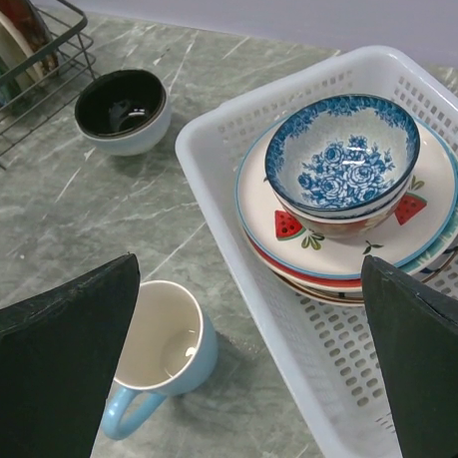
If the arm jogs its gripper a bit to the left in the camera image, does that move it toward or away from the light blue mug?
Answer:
Toward.
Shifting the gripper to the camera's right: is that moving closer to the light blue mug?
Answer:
No.
